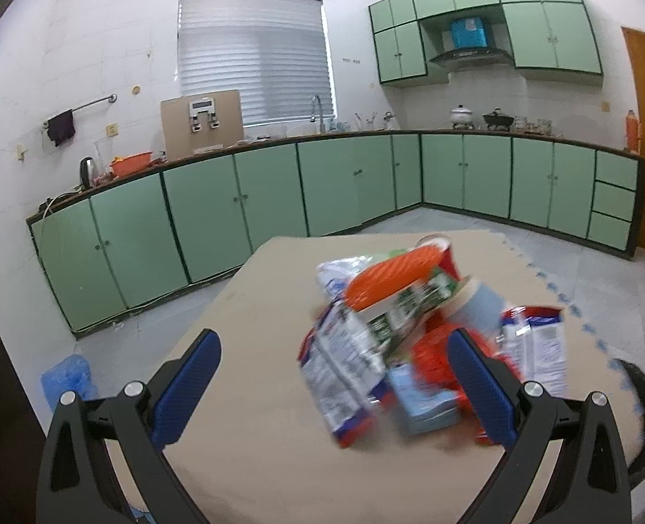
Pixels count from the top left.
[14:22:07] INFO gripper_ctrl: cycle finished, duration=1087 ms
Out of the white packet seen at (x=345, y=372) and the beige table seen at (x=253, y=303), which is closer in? white packet
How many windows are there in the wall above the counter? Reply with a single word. One
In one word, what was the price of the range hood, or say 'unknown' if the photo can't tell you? Unknown
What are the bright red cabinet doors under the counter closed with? The cabinet doors under the counter are green, not bright red.
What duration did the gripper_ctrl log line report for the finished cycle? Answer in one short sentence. The log line reported a duration of 1087 ms.
